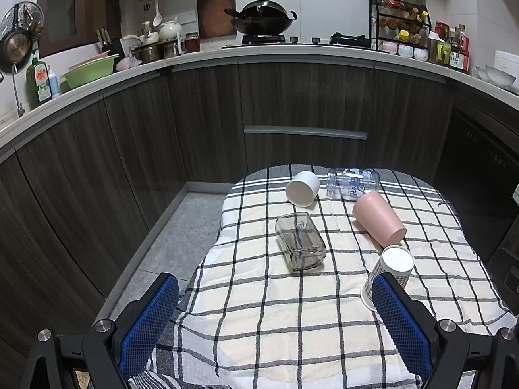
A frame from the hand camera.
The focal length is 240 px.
Please check if the white cup near (303, 189)'s width goes beyond 2.9cm. Answer yes or no.
Yes
Depth reading at the pink cup near (371, 210)? I need it in cm. Tell me briefly.
It's 45.6cm away.
What's the distance between the white cup near (303, 189) and the cloth near (265, 353)? I need it in cm. Tell me briefly.
Somewhere around 34.8cm.
